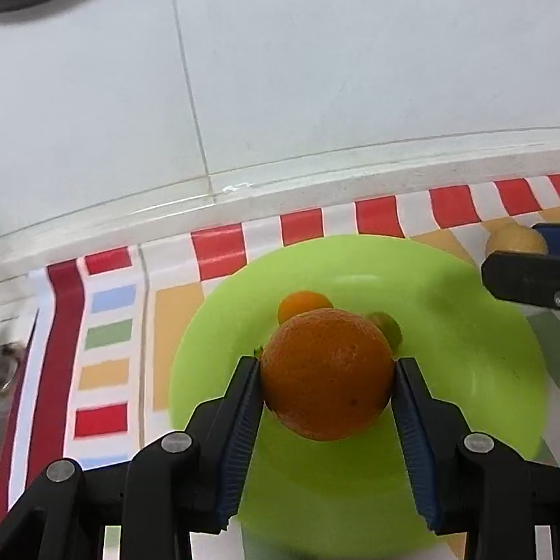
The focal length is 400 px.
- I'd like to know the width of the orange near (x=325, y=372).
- 3.9 cm
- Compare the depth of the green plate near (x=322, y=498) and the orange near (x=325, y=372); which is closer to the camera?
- The orange
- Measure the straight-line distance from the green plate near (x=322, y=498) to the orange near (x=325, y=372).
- 10.6 cm
